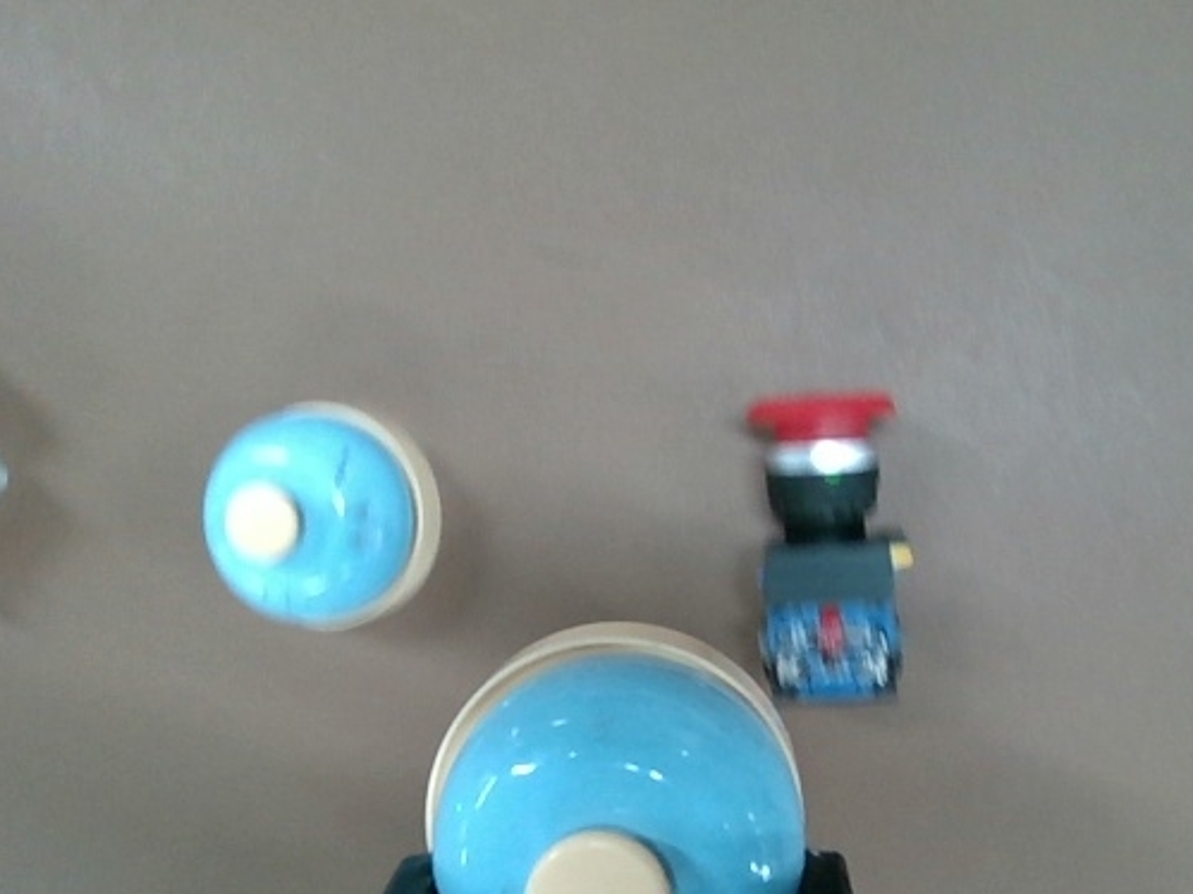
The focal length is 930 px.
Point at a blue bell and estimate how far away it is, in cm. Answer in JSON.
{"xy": [613, 861], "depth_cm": 12.0}
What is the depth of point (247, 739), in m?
0.29
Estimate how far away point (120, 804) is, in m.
0.30
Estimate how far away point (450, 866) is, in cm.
13.4
